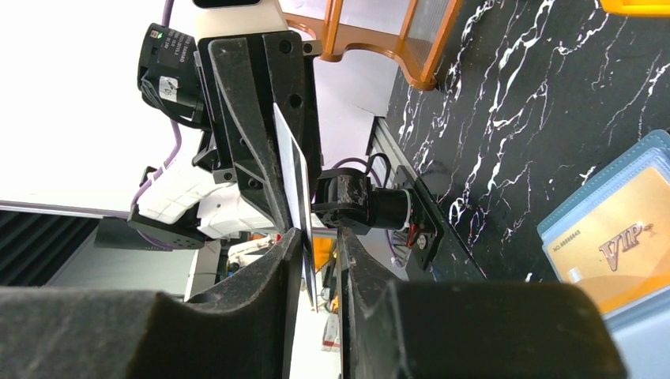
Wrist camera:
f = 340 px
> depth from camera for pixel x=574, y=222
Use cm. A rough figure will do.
22 centimeters
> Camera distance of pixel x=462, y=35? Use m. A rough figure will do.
0.43 meters
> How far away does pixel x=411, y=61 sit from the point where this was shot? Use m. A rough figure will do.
0.52 meters
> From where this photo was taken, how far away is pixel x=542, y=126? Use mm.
277 millimeters
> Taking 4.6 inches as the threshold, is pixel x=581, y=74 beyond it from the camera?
yes
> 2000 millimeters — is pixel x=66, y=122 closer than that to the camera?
yes
